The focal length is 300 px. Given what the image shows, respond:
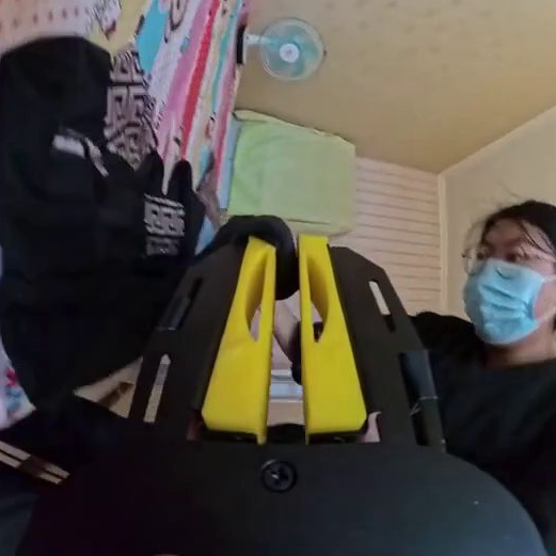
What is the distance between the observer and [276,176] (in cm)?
247.2

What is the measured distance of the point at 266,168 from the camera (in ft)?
7.990

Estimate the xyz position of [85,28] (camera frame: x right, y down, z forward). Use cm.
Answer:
(-19.8, -23.9, 19.6)

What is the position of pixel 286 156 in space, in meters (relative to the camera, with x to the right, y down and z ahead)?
(0.070, -1.061, 2.495)

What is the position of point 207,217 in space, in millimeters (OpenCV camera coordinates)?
(-265, -223, 1093)

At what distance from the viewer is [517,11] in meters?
0.892

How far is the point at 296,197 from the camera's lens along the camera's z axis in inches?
100.25

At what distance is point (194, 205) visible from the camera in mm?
808

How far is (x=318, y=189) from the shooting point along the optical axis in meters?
2.617

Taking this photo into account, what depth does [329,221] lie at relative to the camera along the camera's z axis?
2672 millimetres

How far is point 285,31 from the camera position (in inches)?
49.17

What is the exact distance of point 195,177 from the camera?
92.3cm
